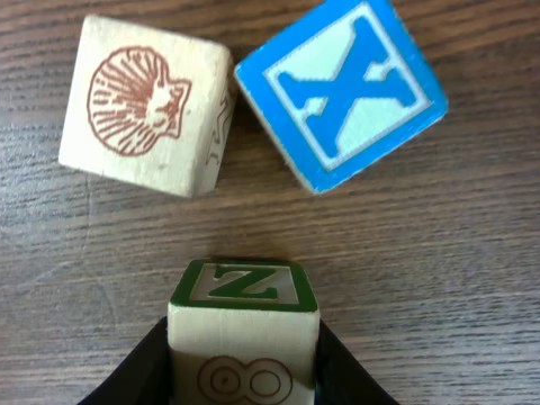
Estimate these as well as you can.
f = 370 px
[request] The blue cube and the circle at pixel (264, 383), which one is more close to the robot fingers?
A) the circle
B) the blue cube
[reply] A
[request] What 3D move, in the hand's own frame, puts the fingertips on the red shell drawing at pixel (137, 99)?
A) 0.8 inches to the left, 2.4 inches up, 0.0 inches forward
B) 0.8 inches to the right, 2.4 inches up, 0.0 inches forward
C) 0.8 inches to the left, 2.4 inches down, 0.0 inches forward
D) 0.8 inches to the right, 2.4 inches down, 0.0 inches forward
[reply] A
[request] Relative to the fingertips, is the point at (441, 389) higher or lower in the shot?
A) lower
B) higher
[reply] A
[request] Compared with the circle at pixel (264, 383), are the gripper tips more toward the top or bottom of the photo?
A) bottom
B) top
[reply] B
